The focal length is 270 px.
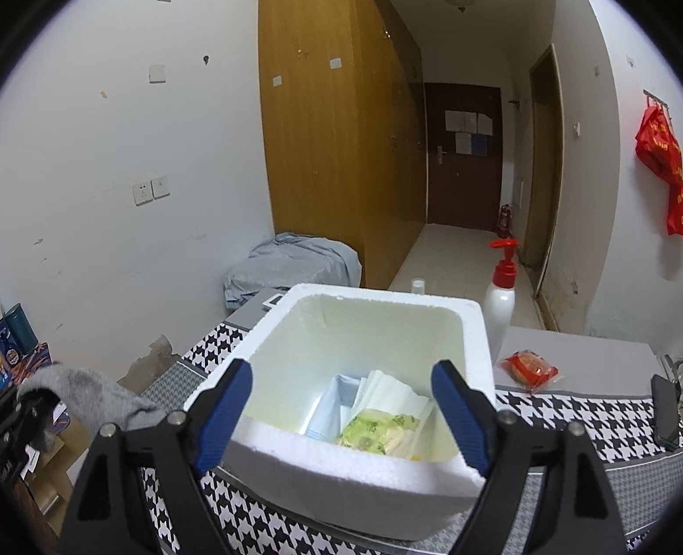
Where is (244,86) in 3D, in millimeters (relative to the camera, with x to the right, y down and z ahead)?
(-532, -1070, 1145)

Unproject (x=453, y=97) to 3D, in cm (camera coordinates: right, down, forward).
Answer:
(147.8, -241.6, 275.7)

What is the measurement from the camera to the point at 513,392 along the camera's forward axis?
291mm

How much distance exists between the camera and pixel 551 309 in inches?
56.63

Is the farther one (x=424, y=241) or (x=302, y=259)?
(x=424, y=241)

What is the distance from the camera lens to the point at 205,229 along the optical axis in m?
1.161

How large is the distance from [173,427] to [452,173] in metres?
3.844

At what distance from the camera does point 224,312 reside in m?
1.344

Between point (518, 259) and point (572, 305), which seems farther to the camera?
point (518, 259)

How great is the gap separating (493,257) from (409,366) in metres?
2.815

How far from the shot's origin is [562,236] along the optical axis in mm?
1357

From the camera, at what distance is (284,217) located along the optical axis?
1590mm

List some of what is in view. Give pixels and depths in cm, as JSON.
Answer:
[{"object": "foam box", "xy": [376, 470], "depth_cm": 9.8}, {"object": "green-printed pack", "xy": [380, 432], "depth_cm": 18.9}, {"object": "pale blue packet", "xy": [328, 413], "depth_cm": 24.2}]

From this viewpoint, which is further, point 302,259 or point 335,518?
point 302,259

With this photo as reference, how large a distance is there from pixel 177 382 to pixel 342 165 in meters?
1.230

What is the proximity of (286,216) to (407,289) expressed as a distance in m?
1.086

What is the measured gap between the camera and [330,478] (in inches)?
3.85

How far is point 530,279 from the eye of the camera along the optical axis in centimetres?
207.5
